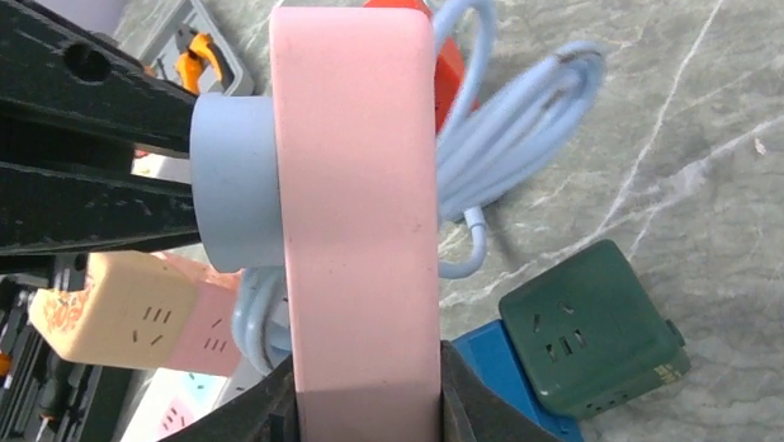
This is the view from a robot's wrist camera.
[request] Determine whether the green cube adapter is narrower than 0.9 inches.
[reply] No.
